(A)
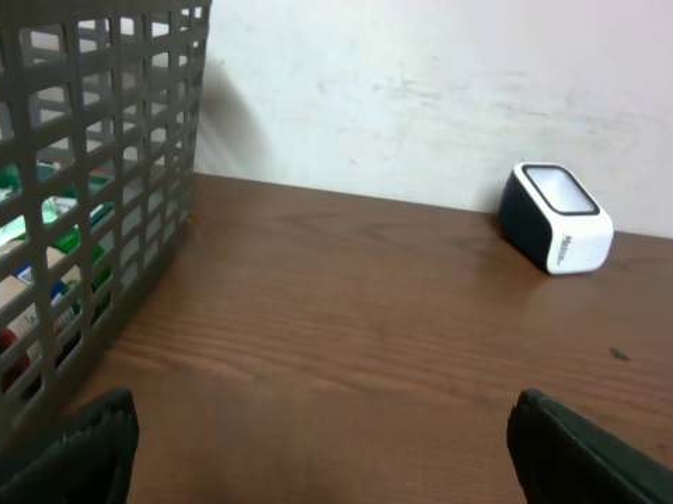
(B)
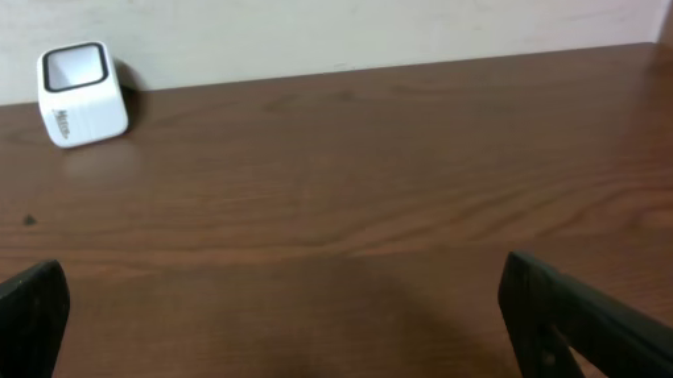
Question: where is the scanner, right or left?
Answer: left

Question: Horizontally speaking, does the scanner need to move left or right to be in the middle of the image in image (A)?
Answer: left

